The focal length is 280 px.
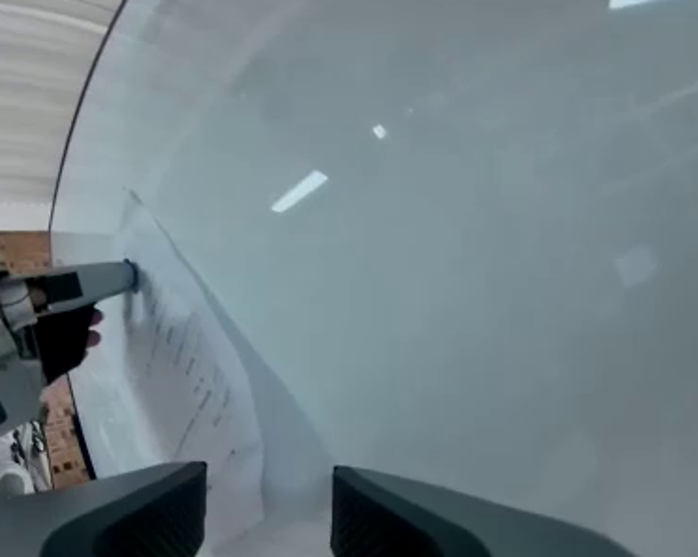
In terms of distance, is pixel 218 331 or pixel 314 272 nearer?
pixel 314 272

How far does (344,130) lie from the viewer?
0.11 m

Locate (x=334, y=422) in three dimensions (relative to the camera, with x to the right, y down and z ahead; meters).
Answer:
(-0.004, 0.059, 0.109)

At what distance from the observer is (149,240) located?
0.627ft

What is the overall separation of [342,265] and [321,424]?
6.8cm

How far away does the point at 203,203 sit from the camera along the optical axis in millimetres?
155

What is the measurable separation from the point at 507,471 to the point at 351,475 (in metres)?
0.05

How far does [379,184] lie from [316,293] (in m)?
0.05

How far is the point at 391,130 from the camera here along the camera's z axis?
0.339 ft

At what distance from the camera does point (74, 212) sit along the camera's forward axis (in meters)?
0.34

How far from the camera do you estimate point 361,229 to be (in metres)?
0.11

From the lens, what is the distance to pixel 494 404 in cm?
8.3

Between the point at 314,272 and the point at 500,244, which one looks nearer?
the point at 500,244

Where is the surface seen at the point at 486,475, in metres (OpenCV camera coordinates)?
(0.050, 0.061, 0.080)

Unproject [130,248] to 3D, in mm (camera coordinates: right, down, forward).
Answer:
(-195, -36, 211)

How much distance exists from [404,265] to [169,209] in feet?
0.55

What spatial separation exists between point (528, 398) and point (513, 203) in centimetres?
5.7

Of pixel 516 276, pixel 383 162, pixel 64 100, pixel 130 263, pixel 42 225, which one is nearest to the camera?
pixel 516 276

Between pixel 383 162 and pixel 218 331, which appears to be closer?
pixel 383 162

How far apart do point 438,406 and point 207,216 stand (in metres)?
0.15

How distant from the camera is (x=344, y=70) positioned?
0.11 meters

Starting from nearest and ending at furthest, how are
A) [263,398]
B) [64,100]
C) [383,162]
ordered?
[383,162], [263,398], [64,100]

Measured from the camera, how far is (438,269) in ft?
0.31
